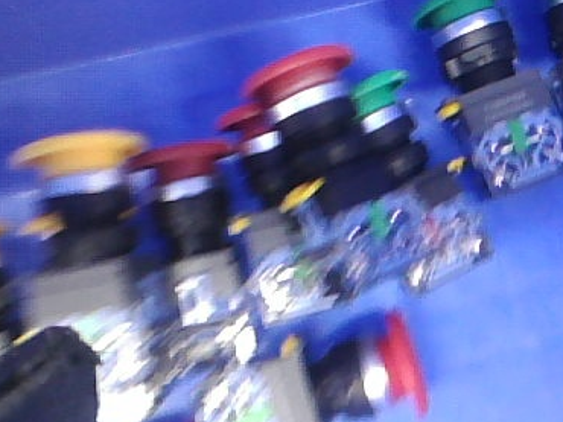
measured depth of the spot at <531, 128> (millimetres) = 260
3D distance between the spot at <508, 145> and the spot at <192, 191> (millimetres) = 113
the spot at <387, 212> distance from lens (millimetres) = 237
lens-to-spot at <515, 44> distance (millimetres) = 270
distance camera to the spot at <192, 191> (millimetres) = 260
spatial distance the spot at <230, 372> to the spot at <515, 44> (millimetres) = 157
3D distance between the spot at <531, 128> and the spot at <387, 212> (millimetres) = 67
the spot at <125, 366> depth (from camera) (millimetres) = 231
